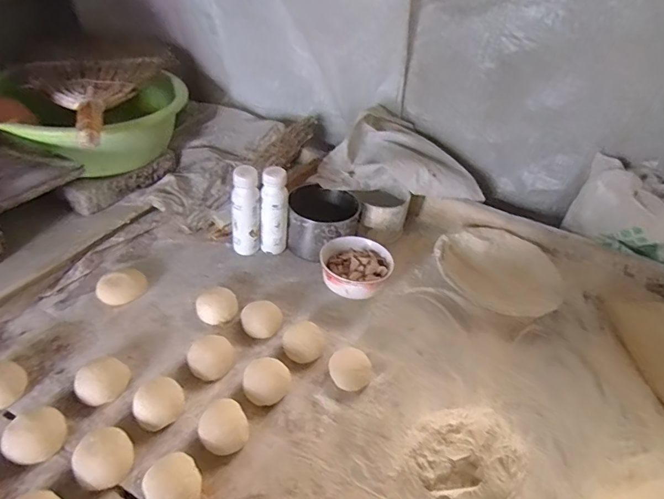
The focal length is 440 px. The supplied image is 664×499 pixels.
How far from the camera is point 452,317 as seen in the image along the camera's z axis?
770mm

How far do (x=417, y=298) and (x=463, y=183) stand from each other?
26.0 cm

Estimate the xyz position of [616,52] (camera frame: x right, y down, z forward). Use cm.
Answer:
(50.4, -34.7, 78.3)

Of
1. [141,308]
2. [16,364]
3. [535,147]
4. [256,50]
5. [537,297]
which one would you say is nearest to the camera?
[16,364]

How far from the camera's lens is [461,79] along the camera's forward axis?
0.907 metres

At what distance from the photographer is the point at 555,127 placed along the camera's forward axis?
34.75 inches

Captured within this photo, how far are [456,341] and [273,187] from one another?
0.399 metres

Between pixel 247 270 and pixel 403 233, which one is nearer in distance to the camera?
pixel 247 270

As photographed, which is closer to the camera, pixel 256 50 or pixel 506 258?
pixel 506 258

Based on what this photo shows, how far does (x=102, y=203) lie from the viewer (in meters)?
0.881

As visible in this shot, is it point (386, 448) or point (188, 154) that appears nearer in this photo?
point (386, 448)

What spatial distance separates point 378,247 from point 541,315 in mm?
302

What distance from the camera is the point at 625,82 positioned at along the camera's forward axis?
801 mm

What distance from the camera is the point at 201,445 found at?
0.553m

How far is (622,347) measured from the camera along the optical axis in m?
0.759

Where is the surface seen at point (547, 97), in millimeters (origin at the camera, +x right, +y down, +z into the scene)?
(418, -295, 857)

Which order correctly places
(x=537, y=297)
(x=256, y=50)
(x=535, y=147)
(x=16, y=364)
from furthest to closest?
(x=256, y=50) → (x=535, y=147) → (x=537, y=297) → (x=16, y=364)

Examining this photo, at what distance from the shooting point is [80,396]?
0.565m

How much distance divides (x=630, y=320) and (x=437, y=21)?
66.5 centimetres

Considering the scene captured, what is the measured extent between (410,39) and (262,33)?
0.330 metres

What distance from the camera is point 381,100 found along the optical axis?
994mm

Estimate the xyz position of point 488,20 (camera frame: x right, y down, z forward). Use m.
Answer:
(0.296, -0.433, 0.839)

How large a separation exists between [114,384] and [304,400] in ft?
0.823
